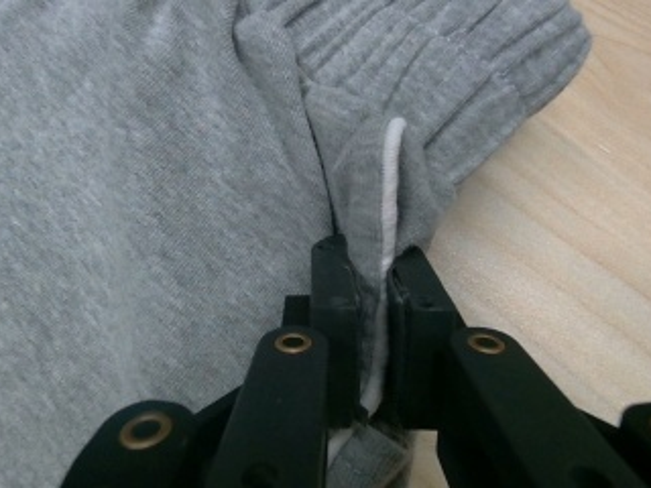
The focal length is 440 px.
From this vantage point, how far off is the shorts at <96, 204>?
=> 9.7 cm
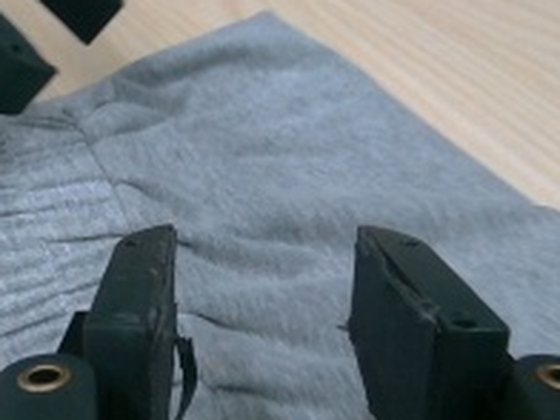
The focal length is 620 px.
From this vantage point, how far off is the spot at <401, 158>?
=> 22.6 cm
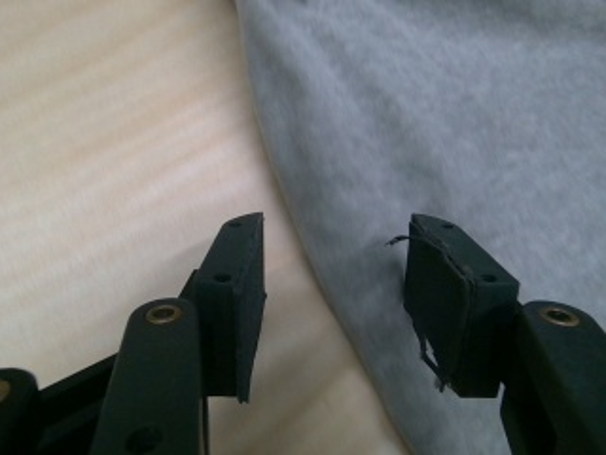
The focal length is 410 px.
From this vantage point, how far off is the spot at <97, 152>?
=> 12.7 cm
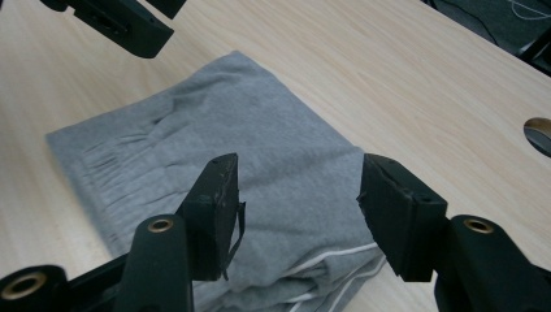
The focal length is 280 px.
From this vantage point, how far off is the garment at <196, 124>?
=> 23.2 cm
